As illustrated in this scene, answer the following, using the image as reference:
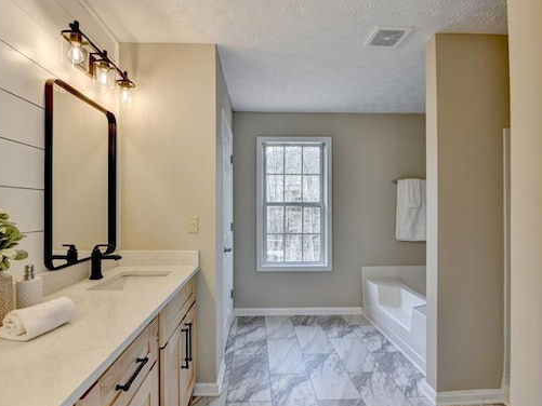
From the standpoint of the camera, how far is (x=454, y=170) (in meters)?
2.02

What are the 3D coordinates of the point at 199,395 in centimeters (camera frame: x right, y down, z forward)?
(-48, 130, 215)

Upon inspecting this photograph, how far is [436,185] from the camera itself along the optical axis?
2.03 m

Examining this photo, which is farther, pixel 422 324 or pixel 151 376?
pixel 422 324

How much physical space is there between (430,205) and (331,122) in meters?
2.05

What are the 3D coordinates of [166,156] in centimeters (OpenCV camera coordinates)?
(-71, -32, 222)

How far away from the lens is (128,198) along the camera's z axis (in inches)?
87.1

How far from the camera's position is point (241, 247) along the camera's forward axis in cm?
380

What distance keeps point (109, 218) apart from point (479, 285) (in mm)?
2384

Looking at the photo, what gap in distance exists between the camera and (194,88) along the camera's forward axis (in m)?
2.24

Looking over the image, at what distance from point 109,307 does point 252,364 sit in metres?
1.65

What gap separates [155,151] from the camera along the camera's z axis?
2.22m

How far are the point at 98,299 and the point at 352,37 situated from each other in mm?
2102

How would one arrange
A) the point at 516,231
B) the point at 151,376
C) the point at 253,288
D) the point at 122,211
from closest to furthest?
the point at 516,231
the point at 151,376
the point at 122,211
the point at 253,288

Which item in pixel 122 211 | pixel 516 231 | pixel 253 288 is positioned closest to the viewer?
pixel 516 231

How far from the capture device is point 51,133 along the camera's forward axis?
1.50m

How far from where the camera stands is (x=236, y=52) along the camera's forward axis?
2.37 m

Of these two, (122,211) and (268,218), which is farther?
(268,218)

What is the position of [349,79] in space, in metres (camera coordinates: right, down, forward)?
(0.69, -1.08, 2.85)

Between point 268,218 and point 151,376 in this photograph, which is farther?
point 268,218

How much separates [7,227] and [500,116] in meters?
2.57

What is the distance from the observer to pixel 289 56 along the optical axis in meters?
2.42

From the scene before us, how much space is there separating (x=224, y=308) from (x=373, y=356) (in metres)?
1.35
